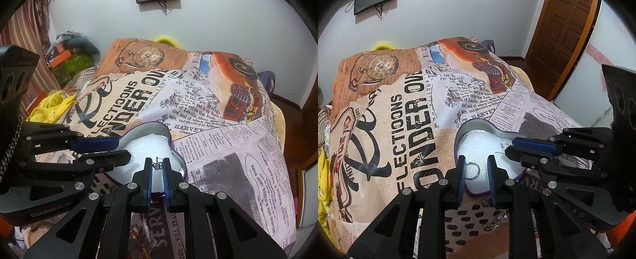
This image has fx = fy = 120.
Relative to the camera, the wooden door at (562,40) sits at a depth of 102.6 centimeters.
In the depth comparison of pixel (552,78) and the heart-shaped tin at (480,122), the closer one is the heart-shaped tin at (480,122).
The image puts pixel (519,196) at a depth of 6.4 centimeters.
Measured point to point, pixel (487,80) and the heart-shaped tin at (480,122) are 16.2 centimeters apart.
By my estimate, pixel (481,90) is 25.9 centimeters from the camera.
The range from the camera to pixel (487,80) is 28.7 centimeters.
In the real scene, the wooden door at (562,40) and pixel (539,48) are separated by 45.5 centimeters, point to point.
